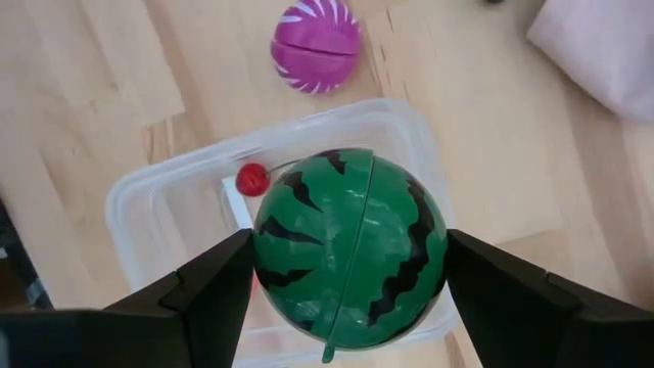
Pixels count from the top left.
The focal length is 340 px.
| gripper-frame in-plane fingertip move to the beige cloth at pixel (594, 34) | 14 centimetres right and 7 centimetres up |
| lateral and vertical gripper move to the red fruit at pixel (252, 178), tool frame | 6 centimetres left and 2 centimetres down |
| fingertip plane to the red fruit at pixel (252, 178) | 12 centimetres |
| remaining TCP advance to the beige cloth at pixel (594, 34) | 11 centimetres |
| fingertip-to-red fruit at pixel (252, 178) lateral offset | 6 centimetres left |
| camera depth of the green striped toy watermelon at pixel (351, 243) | 9 centimetres |
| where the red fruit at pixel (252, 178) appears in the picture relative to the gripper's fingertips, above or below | above |
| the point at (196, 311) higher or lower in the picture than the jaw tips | lower |
